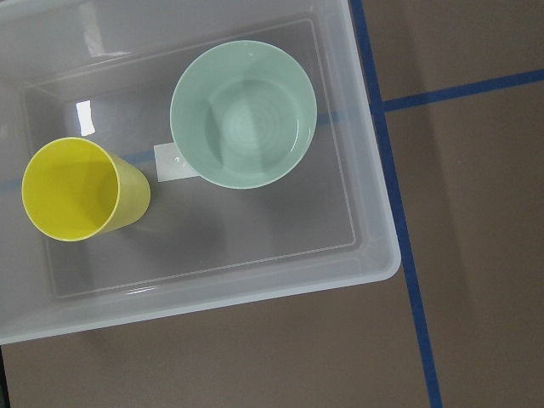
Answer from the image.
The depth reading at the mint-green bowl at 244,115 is 36.2 cm.
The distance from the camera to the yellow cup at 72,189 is 33.6 cm.
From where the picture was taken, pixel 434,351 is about 34.1 cm away.
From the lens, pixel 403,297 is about 34.5 cm away.
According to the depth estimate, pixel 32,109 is 38.6 cm from the camera.
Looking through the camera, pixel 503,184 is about 34.0 cm away.
